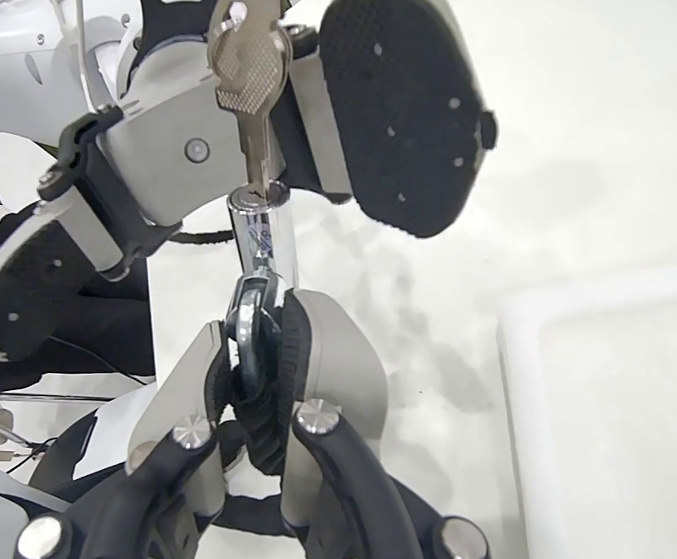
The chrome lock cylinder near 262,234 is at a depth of 12.3 centimeters.
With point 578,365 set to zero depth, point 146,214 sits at -7.7 centimeters.
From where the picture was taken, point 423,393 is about 26.9 centimeters away.
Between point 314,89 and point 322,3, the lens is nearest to point 314,89.
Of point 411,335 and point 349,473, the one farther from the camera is point 411,335.
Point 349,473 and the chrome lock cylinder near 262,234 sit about 7.5 centimeters from each other.
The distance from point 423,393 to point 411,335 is 4.1 centimeters.
